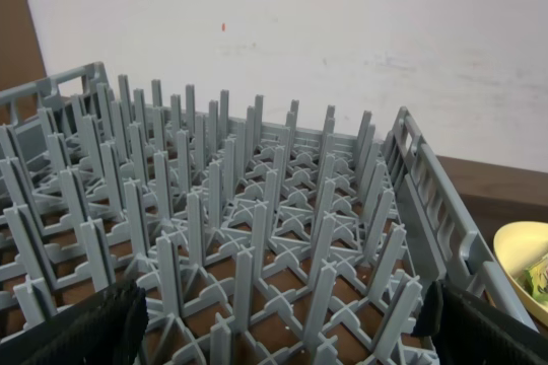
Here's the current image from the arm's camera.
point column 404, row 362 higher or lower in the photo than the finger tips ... lower
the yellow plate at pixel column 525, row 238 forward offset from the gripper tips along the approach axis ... 10 in
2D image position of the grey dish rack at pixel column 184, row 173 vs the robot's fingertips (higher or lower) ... higher
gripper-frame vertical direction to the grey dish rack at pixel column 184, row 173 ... down
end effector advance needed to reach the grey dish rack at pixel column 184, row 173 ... 11 in
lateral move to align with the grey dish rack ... 4 in left
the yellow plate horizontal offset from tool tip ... 11 in right
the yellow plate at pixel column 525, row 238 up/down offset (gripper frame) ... 6 in down
